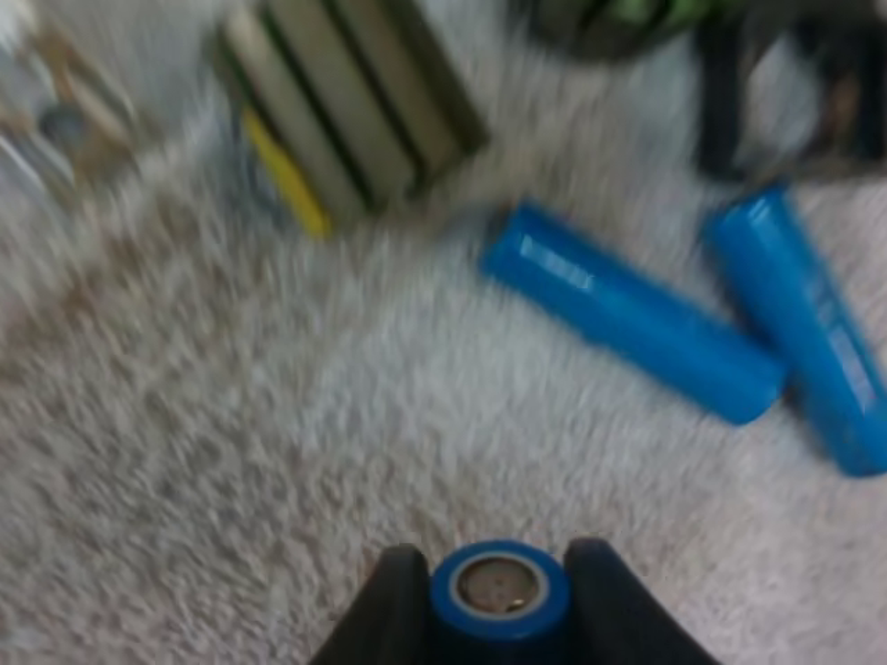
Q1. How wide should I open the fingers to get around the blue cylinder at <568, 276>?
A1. I'd say 0.6 inches.

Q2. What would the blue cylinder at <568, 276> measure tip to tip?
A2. I'd put the blue cylinder at <568, 276> at 2.5 inches.

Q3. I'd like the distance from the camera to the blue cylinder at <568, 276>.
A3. 6.5 inches from the camera.

